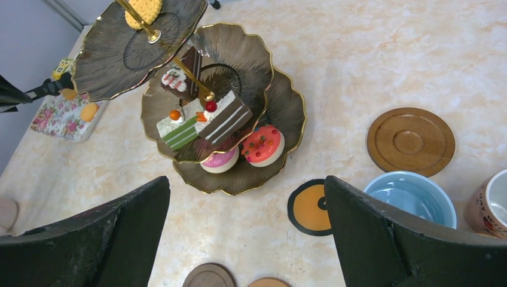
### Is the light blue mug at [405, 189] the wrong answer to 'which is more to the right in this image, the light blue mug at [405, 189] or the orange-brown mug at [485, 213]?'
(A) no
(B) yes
(B) yes

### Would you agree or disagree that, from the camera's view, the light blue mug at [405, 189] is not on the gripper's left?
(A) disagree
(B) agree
(B) agree

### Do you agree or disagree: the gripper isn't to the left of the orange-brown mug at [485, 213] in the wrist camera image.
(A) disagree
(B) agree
(A) disagree

